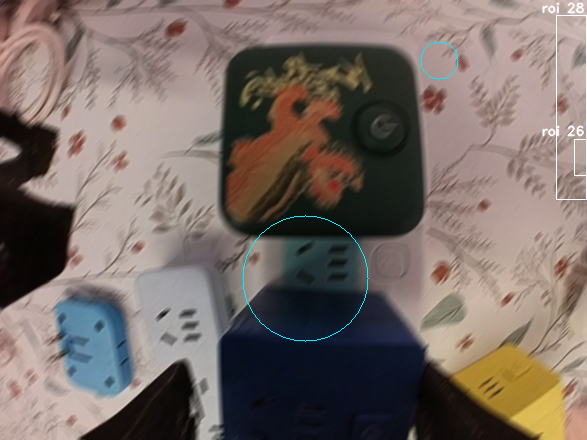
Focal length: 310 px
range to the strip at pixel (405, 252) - 0.141 m
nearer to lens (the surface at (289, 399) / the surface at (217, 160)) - The surface at (289, 399)
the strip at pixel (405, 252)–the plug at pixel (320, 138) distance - 0.086 m
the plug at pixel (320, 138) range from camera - 0.079 m
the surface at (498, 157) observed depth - 0.160 m
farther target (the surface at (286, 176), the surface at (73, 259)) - The surface at (73, 259)
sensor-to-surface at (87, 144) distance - 0.179 m
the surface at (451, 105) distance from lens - 0.162 m
